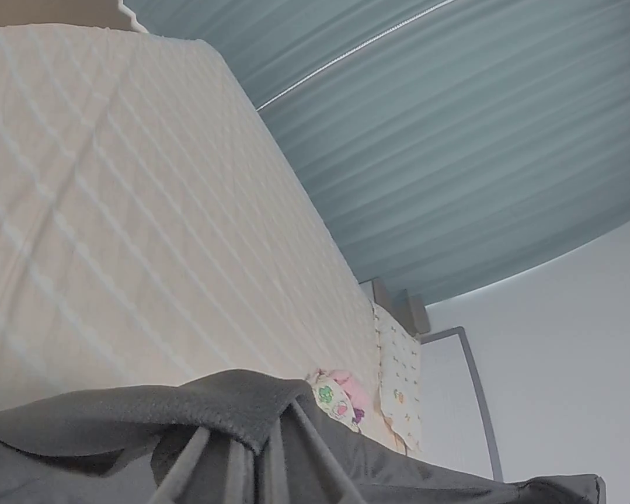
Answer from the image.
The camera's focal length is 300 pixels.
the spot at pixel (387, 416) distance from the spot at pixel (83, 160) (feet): 5
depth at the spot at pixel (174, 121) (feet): 2
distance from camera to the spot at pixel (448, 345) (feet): 6
